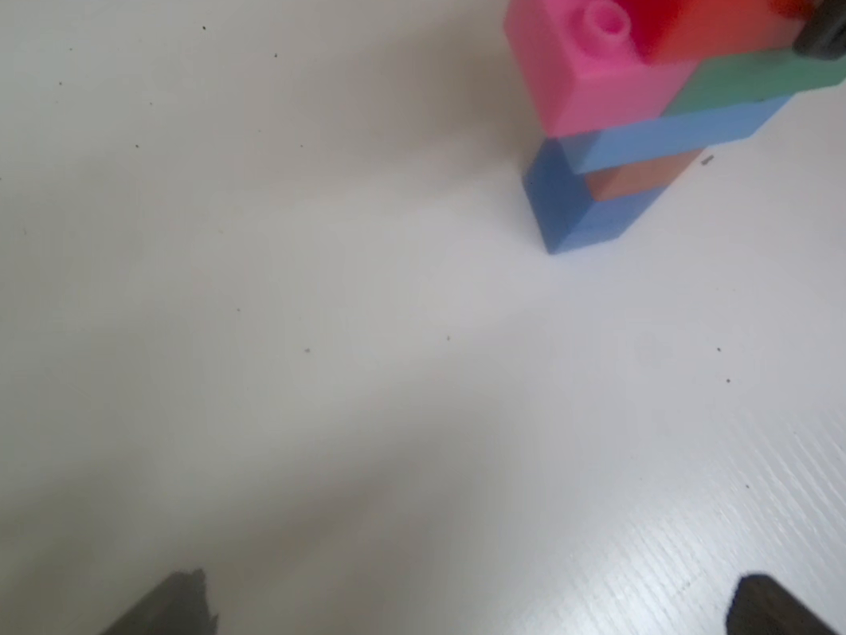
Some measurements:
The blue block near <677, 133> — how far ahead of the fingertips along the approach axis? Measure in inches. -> 3.1 inches more.
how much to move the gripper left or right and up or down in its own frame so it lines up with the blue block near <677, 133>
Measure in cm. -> Shift 5.3 centimetres right and 6.1 centimetres up.
